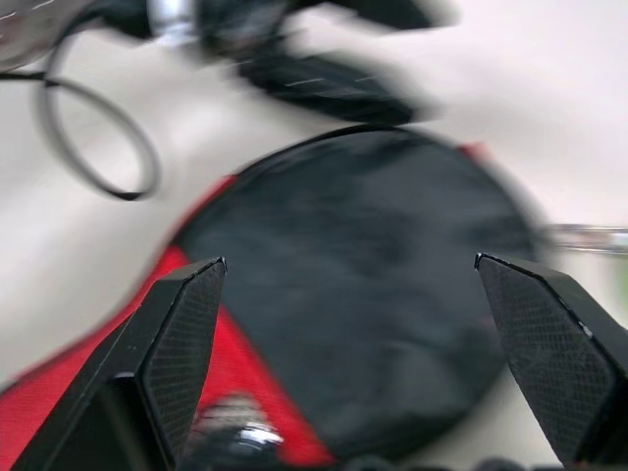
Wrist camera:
The z-distance from the camera to point (406, 361) is 6.6 inches.
The image puts point (469, 170) at a depth of 8.5 inches.
When point (456, 406) and point (544, 293) are compared by camera distance, the farther is point (456, 406).
Point (523, 379) is at a depth of 3.2 inches.
The camera is separated from point (504, 297) by 3.6 inches.
